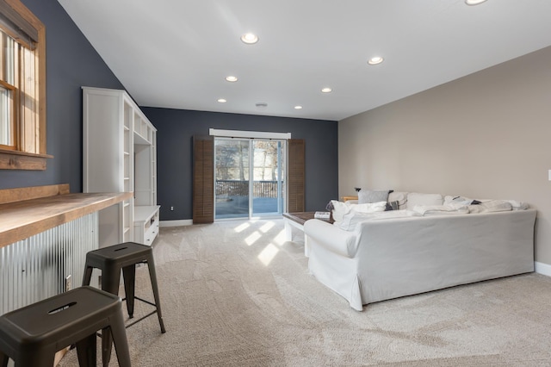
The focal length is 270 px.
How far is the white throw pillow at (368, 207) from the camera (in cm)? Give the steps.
Edges: (350, 209), (386, 206)
Real size ≈ 36.3 cm
Size in pixels = √((386 - 350)² + (209 - 206)²) = 36 px
Distance from the camera = focal length × real size / size in pixels = 270 × 36.3 / 36 = 272.2 cm
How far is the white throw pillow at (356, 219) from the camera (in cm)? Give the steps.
Edges: (345, 230), (376, 212)
Real size ≈ 31.1 cm
Size in pixels = √((376 - 345)² + (230 - 212)²) = 36 px
Distance from the camera = focal length × real size / size in pixels = 270 × 31.1 / 36 = 233.2 cm
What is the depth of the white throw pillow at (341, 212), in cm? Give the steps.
Edges: (339, 201), (339, 221)
Real size ≈ 20.5 cm
Size in pixels = 221 - 201 = 20 px
Distance from the camera = focal length × real size / size in pixels = 270 × 20.5 / 20 = 276.8 cm
